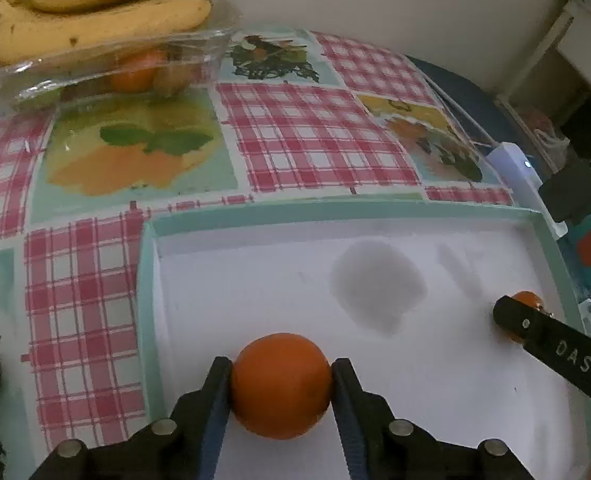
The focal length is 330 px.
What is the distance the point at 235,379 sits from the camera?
10.0 cm

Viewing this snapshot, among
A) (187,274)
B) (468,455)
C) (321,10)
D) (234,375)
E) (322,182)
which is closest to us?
(468,455)

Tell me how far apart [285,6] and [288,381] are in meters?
0.36

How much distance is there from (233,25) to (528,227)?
27.2 cm

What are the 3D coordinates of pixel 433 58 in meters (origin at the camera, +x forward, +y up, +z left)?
(0.400, 0.276, -0.206)

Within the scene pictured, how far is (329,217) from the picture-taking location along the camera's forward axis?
0.15 meters

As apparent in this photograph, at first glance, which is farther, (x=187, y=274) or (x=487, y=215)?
(x=487, y=215)

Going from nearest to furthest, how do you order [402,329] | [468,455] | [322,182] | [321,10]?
[468,455]
[402,329]
[322,182]
[321,10]

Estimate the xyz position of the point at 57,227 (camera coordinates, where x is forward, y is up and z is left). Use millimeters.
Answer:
(128, 10, 116)

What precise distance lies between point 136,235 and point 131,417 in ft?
0.27

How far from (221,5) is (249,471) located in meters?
0.28

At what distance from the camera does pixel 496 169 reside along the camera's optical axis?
0.938ft

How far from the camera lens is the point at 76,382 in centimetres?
10.3

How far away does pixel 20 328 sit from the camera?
0.10 meters

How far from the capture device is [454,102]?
332mm

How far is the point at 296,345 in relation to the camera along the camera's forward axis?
0.354 feet

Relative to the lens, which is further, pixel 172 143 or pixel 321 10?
pixel 321 10

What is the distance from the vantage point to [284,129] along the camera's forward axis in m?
0.20

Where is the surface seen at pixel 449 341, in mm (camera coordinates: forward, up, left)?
(162, -55, -88)

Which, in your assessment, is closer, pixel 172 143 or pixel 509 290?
pixel 172 143

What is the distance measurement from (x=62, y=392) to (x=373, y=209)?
0.552 ft

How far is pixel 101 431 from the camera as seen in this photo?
9.7cm

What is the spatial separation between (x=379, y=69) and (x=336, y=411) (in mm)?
339
